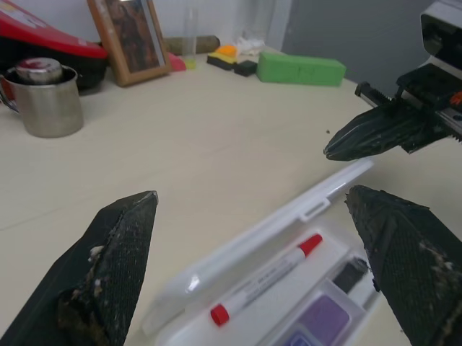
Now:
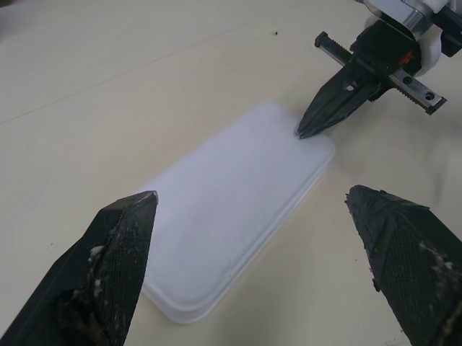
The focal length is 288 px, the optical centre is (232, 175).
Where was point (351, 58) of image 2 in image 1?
moved
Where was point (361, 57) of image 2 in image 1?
moved
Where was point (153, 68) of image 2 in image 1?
[209, 160]
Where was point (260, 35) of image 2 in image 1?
[310, 134]
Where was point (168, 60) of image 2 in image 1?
[224, 153]
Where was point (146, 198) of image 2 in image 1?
on the gripper
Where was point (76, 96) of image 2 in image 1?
[136, 183]
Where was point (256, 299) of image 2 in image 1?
out of view
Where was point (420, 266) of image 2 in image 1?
on the gripper
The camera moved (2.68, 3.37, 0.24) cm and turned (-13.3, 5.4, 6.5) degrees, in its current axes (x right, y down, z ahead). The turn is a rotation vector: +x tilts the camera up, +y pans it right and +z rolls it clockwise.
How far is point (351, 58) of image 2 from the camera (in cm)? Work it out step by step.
Match in image 1: it moved, so can't triangulate
Estimated depth ≈ 24.2 cm
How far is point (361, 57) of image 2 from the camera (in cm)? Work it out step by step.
Match in image 1: it moved, so can't triangulate
Estimated depth ≈ 23.3 cm
